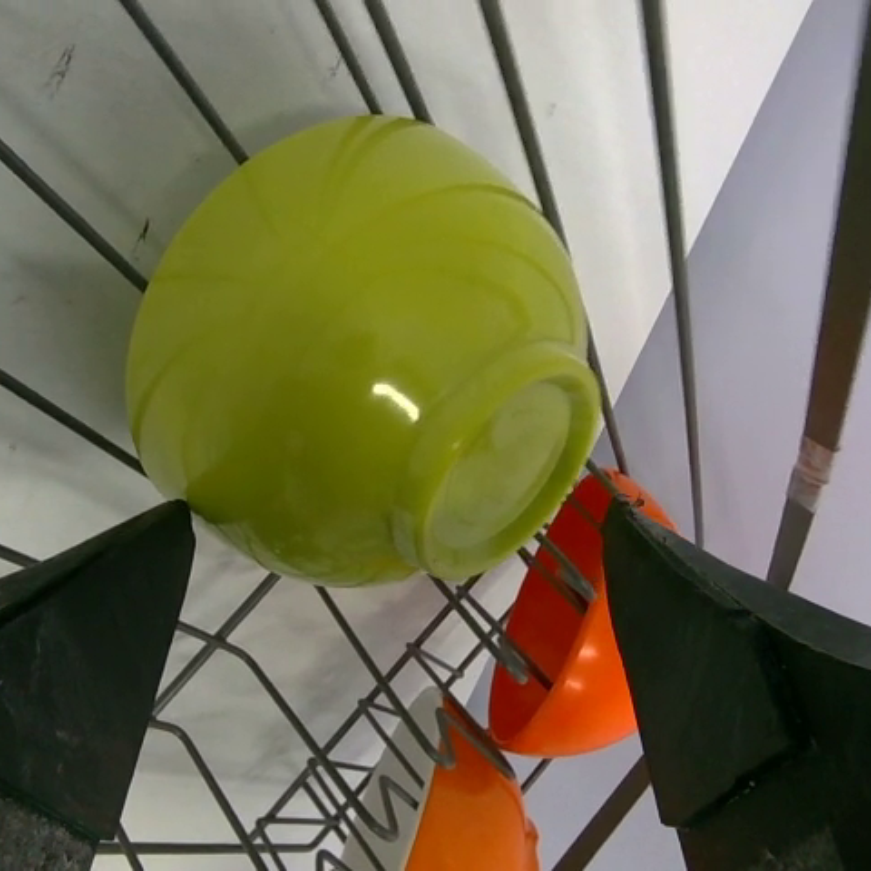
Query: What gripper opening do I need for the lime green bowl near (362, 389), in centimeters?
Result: about 10 cm
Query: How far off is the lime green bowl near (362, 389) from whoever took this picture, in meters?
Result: about 0.12 m
